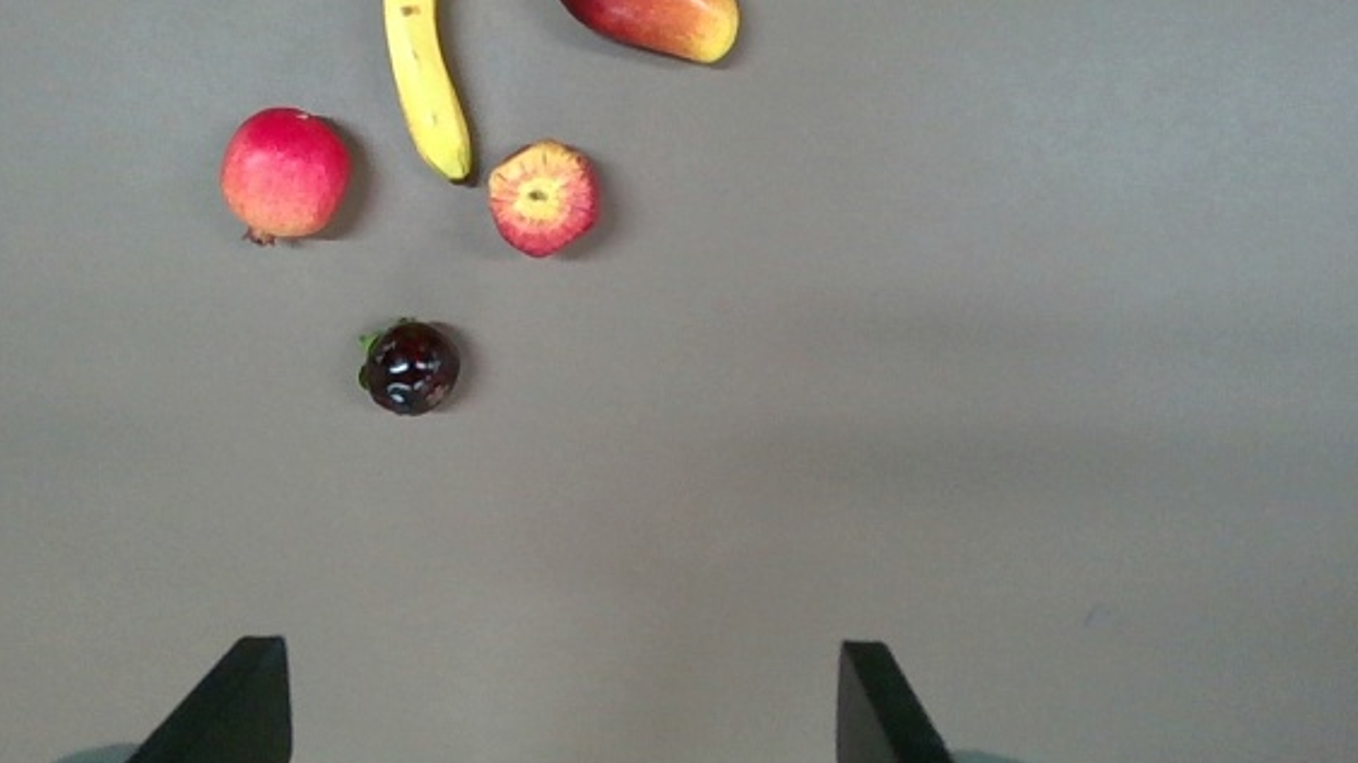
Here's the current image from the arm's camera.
the apple near column 542, row 200 width, estimated (metres):
0.066
dist the apple near column 542, row 200 to the banana near column 427, row 18 (metres):
0.135
